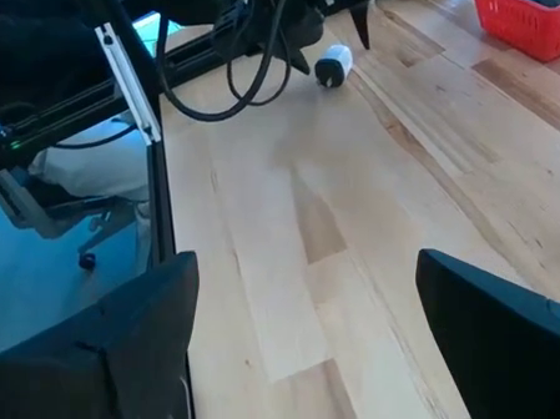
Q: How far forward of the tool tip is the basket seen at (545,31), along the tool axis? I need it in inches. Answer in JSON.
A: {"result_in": 10.2}
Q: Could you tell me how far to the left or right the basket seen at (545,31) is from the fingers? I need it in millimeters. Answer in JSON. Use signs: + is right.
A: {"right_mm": 208}
